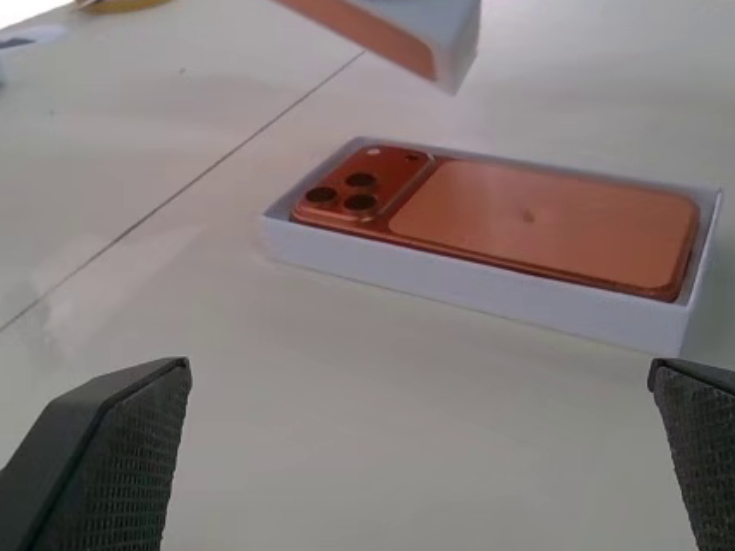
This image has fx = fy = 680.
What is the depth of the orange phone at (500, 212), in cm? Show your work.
True size ≈ 15.5 cm
Edges: (323, 176), (691, 251)
Apparent size = √((691 - 323)² + (251 - 176)²) = 376 px
Distance = focal length × true size / apparent size = 680 × 15.5 / 376 = 28.0 cm
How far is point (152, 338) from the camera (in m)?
0.266
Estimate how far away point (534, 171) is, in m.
0.296
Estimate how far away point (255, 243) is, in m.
0.316
